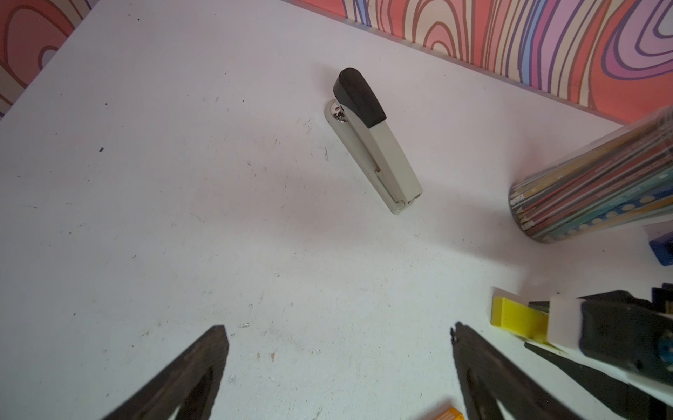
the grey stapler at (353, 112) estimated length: 0.14 m
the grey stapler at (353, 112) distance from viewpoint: 0.24 m
